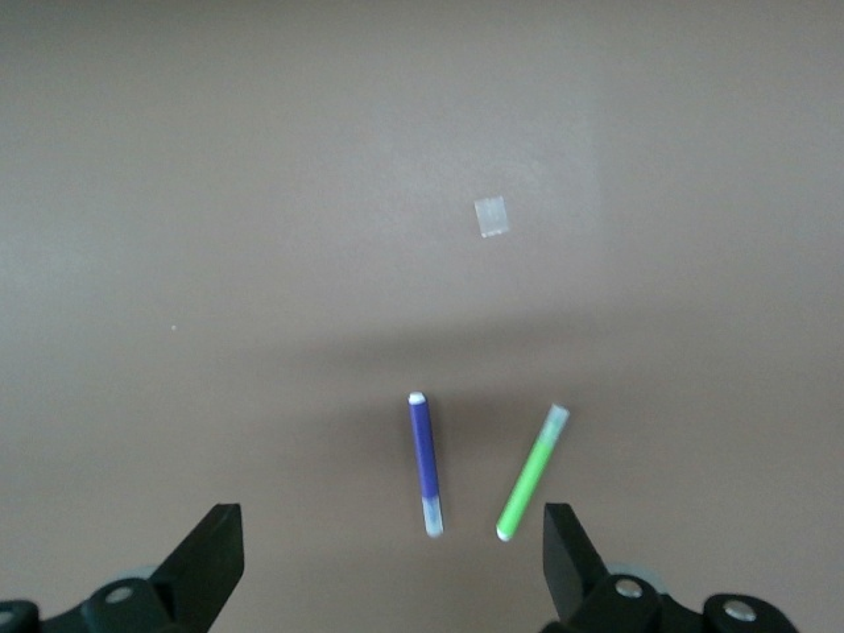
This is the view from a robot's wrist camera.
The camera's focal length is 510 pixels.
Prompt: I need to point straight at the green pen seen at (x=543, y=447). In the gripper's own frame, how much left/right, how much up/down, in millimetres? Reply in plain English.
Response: The in-plane displacement from the gripper axis to the green pen seen at (x=543, y=447) amounts to 114 mm to the right and 74 mm down.

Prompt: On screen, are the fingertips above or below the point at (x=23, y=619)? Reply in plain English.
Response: The fingertips appear above the point at (x=23, y=619) in the camera image.

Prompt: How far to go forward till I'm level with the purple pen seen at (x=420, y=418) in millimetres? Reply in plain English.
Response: 290 mm ahead.

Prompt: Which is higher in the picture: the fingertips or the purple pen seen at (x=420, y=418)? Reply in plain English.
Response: The purple pen seen at (x=420, y=418) is higher in the picture.

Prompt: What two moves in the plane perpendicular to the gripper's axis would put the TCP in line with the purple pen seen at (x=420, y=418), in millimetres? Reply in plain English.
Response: Move 4 mm to the right and 50 mm down.

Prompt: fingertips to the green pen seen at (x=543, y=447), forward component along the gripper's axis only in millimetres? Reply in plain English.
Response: The green pen seen at (x=543, y=447): 283 mm.

